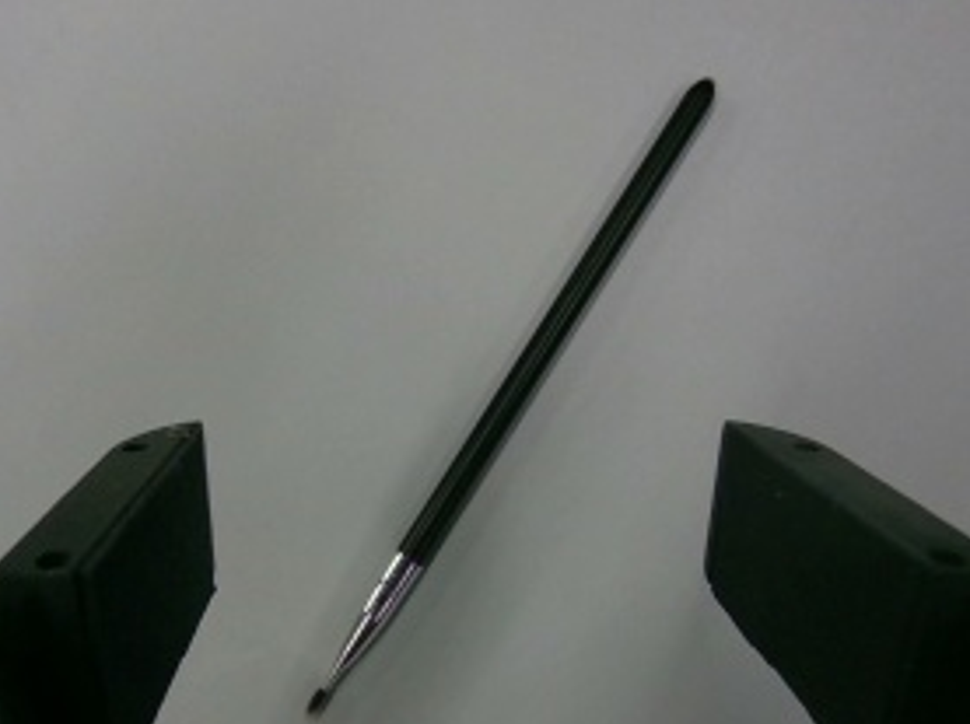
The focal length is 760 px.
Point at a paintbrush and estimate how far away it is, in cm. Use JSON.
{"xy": [530, 372], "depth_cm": 15.3}
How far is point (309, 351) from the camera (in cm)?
16.1
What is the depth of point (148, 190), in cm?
17.3
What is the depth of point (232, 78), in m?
0.175
